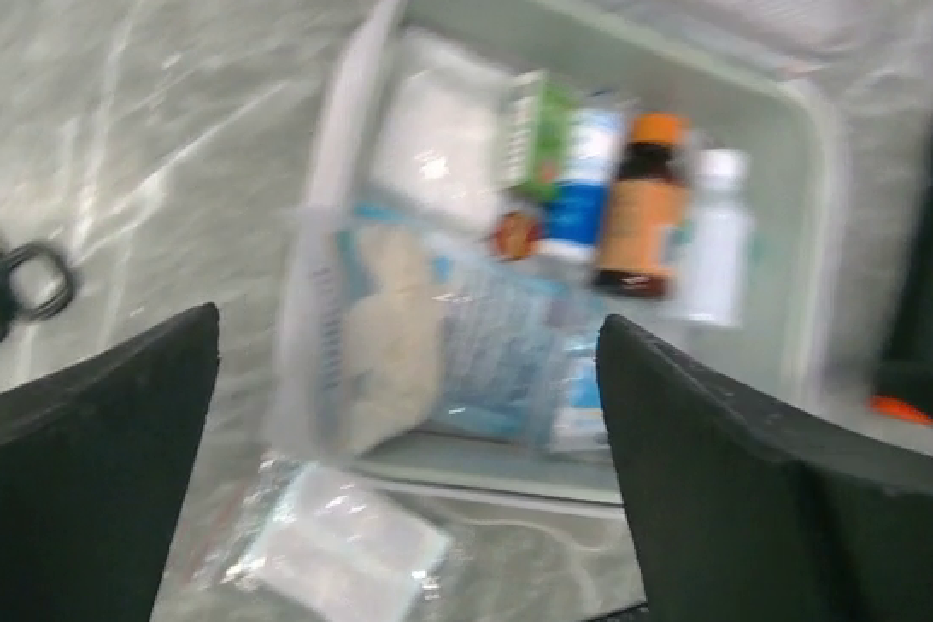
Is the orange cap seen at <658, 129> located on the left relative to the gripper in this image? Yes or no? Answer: No.
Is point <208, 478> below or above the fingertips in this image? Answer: Below.
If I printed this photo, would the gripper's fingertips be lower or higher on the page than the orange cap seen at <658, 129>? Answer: Lower.
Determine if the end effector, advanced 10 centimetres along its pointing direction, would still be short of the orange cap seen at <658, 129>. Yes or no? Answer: Yes.
